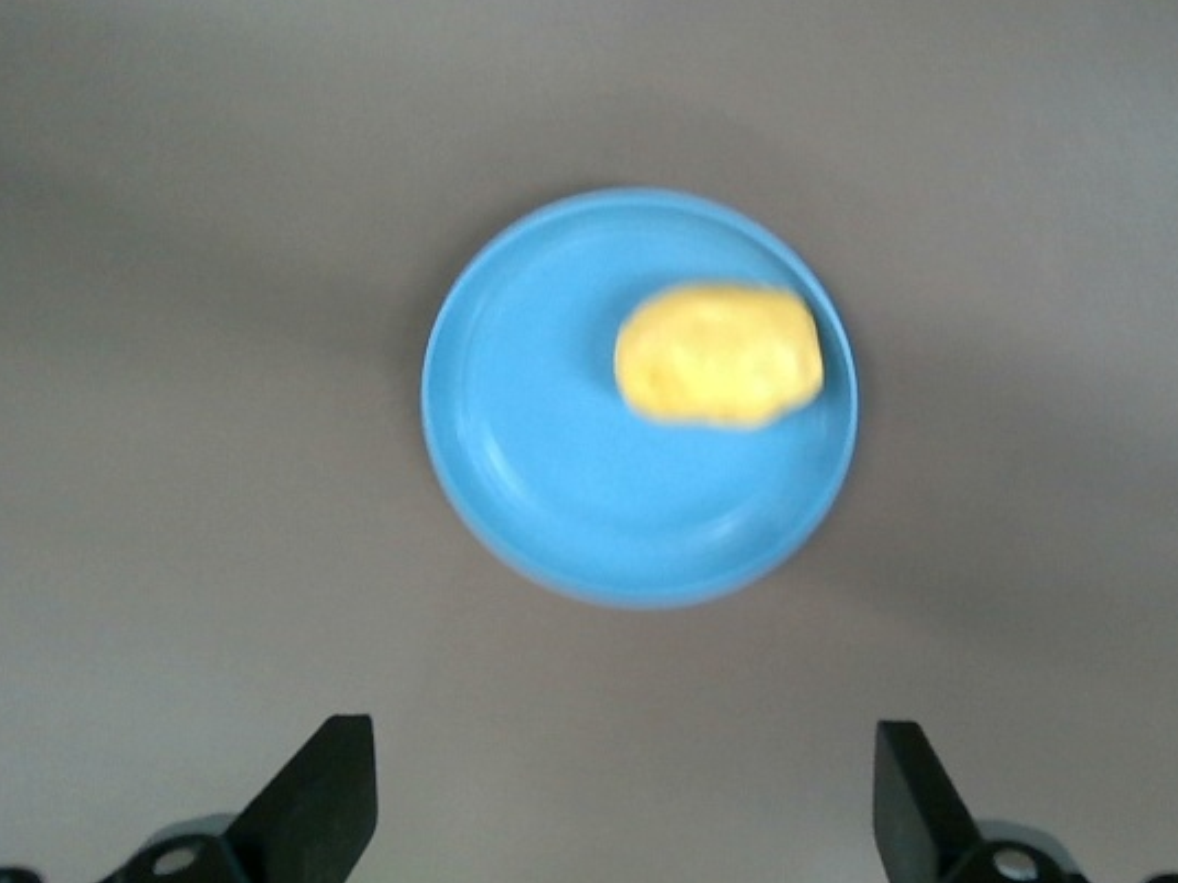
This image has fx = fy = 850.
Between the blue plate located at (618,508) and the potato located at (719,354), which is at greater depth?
blue plate
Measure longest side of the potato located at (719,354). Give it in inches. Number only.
3.4
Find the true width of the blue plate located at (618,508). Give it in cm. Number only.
19.7
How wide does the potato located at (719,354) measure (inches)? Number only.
2.3
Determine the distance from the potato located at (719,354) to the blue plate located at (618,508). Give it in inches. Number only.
4.3
